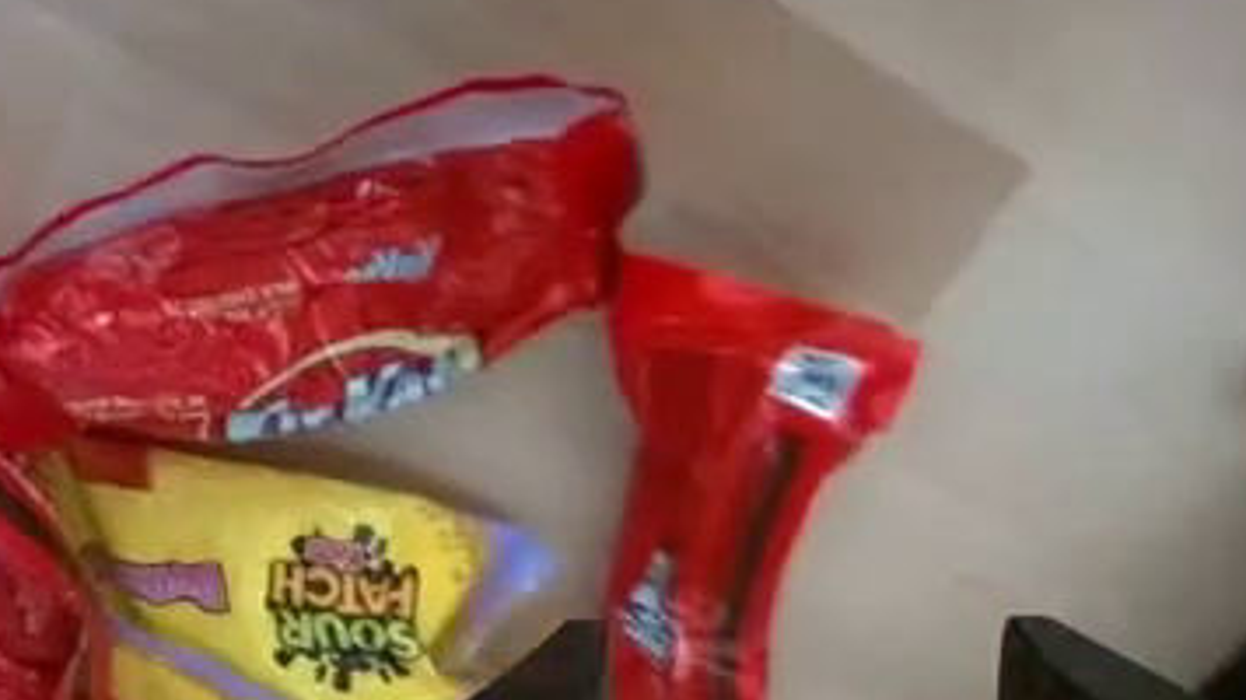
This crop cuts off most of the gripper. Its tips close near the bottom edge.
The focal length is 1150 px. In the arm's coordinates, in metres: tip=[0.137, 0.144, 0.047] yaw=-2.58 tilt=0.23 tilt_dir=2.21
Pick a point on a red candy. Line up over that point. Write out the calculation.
Red candy: at (733, 512)
Spot straight below the gripper: (812, 470)
Gap right in the picture ≈ -0.010 m
Gap up in the picture ≈ -0.006 m
Picture right, in the arm's axes = (cos(yaw), sin(yaw)) = (cos(-2.58), sin(-2.58)) = (-0.846, -0.533)
Picture up, in the arm's axes = (-sin(yaw), cos(yaw)) = (0.533, -0.846)
Move = gap right × picture right + gap up × picture up = -0.010 × (-0.846, -0.533) + (-0.006) × (0.533, -0.846) = (0.005, 0.010) m
New position = tip + move = (0.137, 0.144) + (0.005, 0.010) = (0.142, 0.154) m
Length of the move = √(0.005² + 0.010²) = 0.011 m
Lined up already (within 0.02 m)? 0.011 < 0.02, so yes
